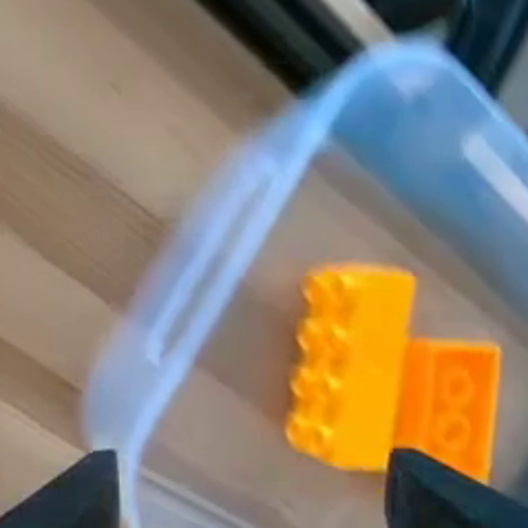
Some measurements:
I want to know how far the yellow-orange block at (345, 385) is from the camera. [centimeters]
approx. 22.8 cm

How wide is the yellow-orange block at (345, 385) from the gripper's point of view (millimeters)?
approx. 34 mm

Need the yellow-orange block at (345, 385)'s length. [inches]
approx. 2.5 in

